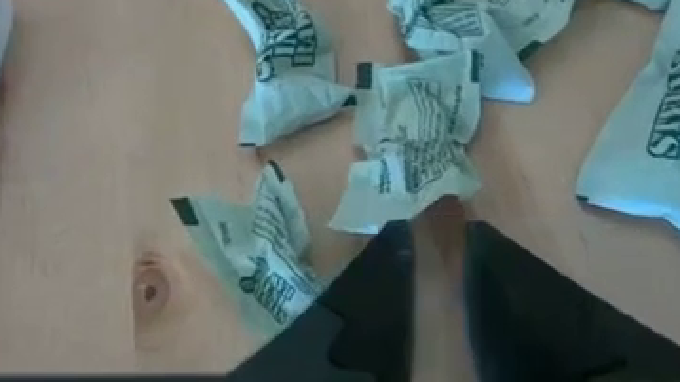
Relative to the camera, the spot at pixel (289, 6) sits at a depth of 15.1 cm.
Depth comparison of the spot at pixel (61, 78) and the spot at pixel (599, 120): the farther is the spot at pixel (61, 78).
Along the camera's viewing axis, the spot at pixel (595, 114) is 13.4 cm out.
Measured from the camera, the spot at pixel (475, 80) is 13.4 cm away.
The camera's distance to the spot at pixel (274, 103) comes out to 14.0 cm.
Going straight from the spot at pixel (61, 78) to the spot at pixel (289, 6) covers 6.4 cm.
Along the camera's viewing axis, the spot at pixel (10, 194) is 15.0 cm out.
